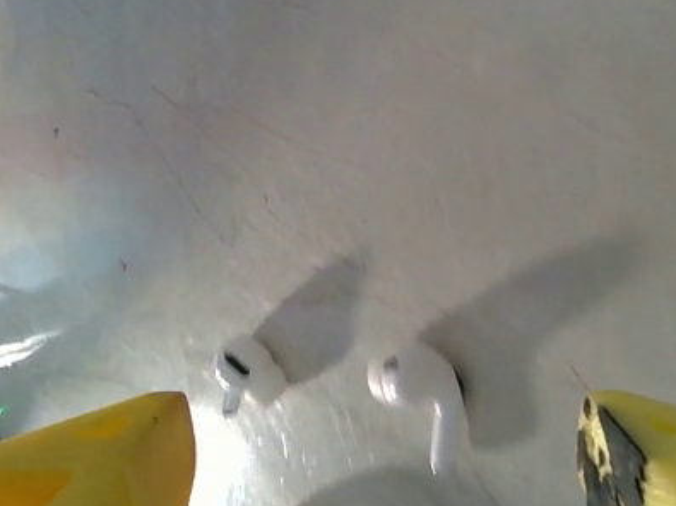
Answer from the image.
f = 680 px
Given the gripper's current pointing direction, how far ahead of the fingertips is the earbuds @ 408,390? 0.048 m
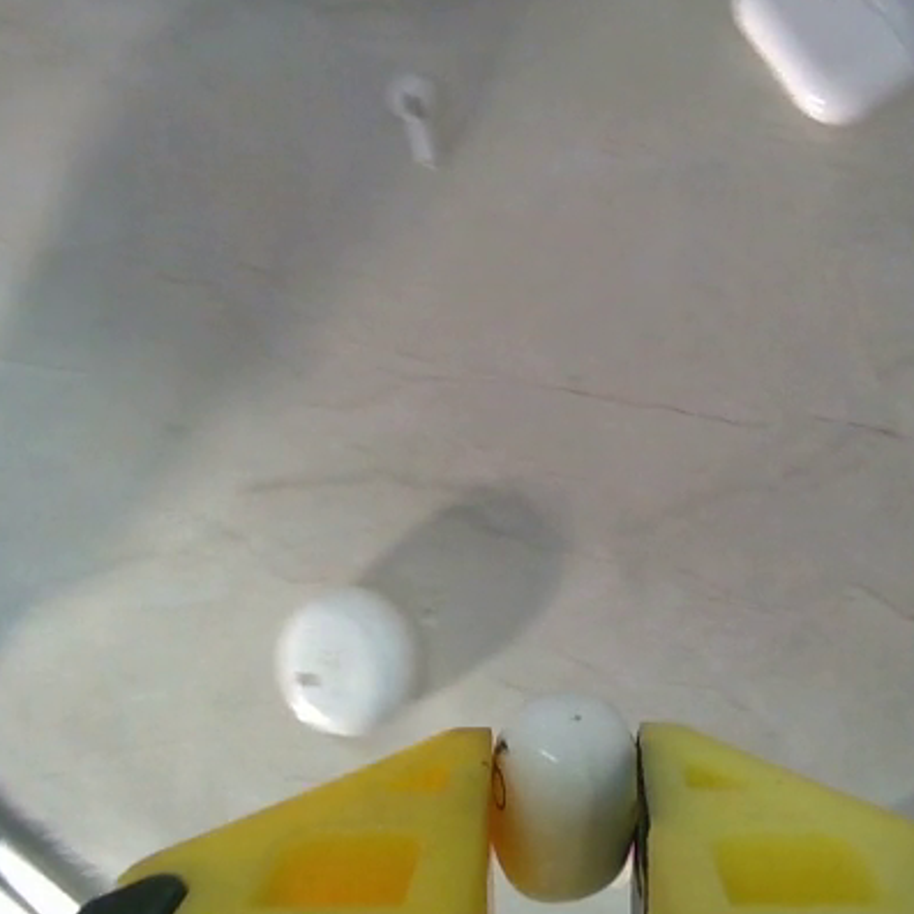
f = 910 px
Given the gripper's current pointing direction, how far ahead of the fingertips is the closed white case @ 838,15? 0.216 m
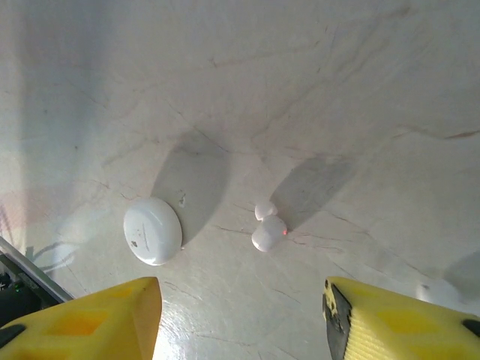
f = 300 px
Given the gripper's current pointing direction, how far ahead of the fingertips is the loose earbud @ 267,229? 0.060 m
